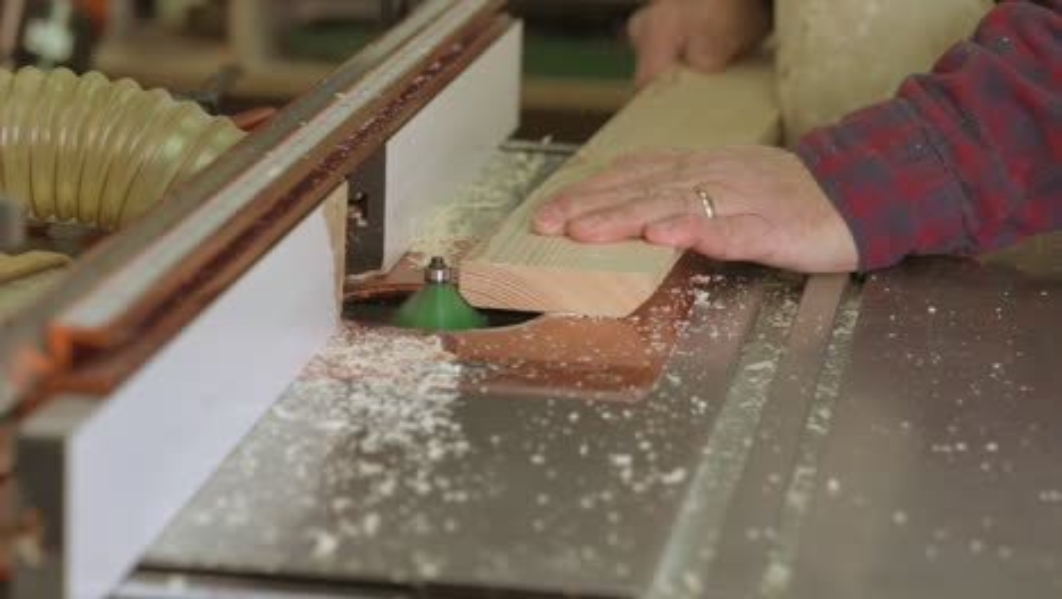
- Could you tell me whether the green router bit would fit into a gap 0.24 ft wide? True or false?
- true
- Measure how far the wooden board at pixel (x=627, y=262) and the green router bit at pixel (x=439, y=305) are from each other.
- about 0.3 ft
